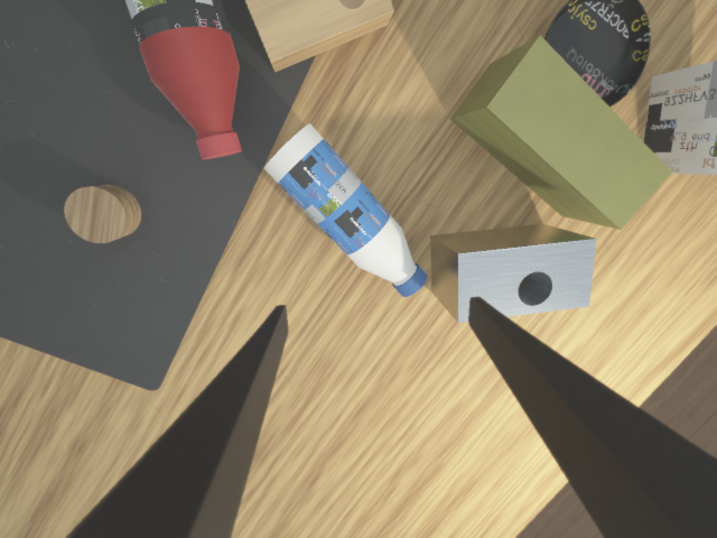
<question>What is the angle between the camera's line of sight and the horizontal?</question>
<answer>72°.</answer>
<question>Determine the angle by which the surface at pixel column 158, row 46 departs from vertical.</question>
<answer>68°.</answer>
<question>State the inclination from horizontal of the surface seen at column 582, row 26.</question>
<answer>0°.</answer>
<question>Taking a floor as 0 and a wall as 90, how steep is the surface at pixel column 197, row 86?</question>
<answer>27°.</answer>
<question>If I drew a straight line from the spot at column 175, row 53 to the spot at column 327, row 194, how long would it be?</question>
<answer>13.0 centimeters.</answer>
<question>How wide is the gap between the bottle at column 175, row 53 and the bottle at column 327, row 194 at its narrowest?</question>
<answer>2.0 centimeters.</answer>
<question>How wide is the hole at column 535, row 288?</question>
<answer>2.9 centimeters.</answer>
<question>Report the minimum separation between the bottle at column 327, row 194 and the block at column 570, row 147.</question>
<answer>9.5 centimeters.</answer>
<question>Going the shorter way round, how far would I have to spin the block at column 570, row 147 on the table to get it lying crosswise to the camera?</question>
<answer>36°.</answer>
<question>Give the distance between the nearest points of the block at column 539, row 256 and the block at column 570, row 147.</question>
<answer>1.6 centimeters.</answer>
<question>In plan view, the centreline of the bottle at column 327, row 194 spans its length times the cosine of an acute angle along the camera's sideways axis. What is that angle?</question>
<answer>48°.</answer>
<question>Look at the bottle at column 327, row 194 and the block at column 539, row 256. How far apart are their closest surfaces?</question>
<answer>1.2 centimeters.</answer>
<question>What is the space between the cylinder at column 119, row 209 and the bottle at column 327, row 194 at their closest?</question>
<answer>11.5 centimeters.</answer>
